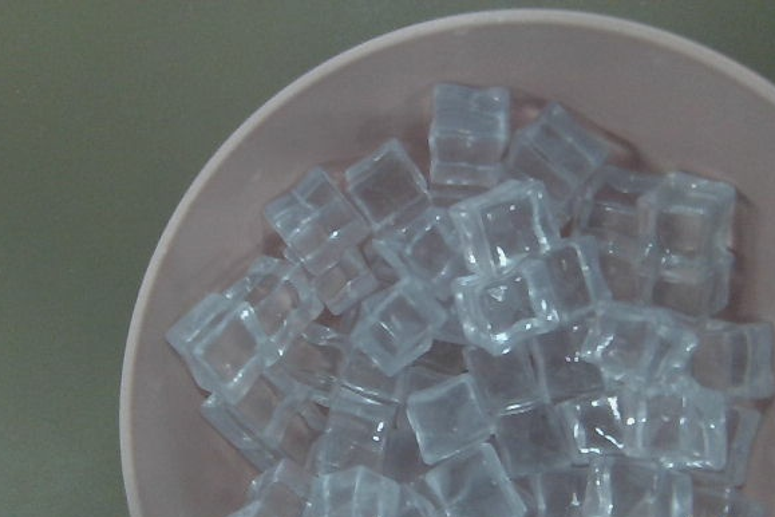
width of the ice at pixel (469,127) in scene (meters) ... 0.02
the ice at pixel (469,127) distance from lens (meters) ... 0.18
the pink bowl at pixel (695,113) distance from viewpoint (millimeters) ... 170
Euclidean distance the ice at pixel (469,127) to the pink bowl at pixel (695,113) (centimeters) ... 6
